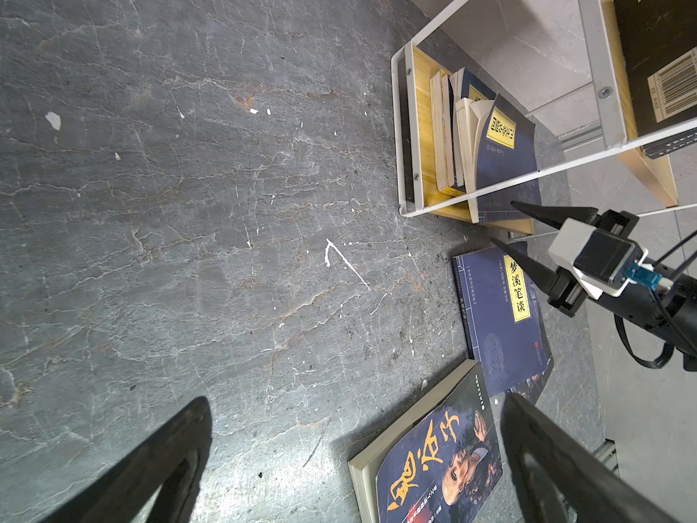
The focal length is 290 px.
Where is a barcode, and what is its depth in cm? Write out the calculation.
Position in the image: (679, 88)
Opposite edges: (667, 65), (688, 108)
Size in the image = sqrt((688 - 667)^2 + (108 - 65)^2) = 48 px
Real size: about 3.6 cm
Depth = focal length * real size / size in the image = 290 * 3.6 / 48 = 21.8 cm
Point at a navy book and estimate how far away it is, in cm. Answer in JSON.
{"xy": [499, 302], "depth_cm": 41.6}
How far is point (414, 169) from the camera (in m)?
0.340
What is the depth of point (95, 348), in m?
0.175
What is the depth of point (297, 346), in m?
0.251
